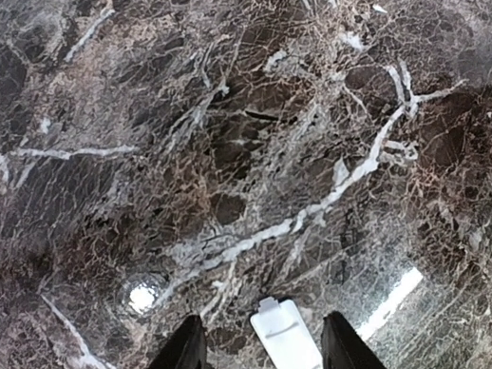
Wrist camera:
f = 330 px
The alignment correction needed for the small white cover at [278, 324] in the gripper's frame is 0.8 cm to the right and 5.3 cm down.
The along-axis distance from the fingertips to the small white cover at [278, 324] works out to 4.0 cm.
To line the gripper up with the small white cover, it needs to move 0.8 cm to the right.
